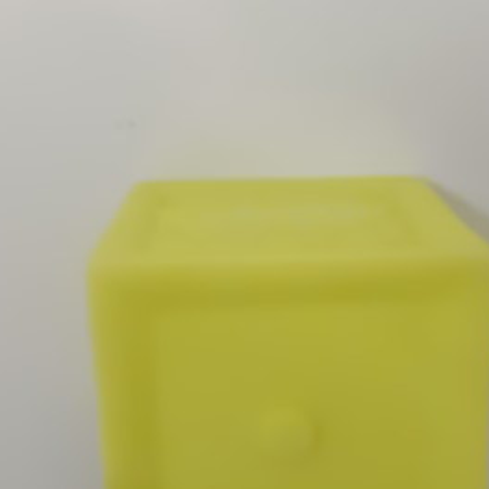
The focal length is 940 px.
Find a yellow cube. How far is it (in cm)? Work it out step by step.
Location: (293, 328)
Opposite edges: (100, 400), (487, 392)
Size in the image = sqrt((487 - 100)^2 + (400 - 392)^2) = 387 px
Physical size: about 5.6 cm
Distance = focal length * physical size / size in the image = 940 * 5.6 / 387 = 13.6 cm
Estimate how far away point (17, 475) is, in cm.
18.9
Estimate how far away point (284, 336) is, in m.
0.131
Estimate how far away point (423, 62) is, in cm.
16.5
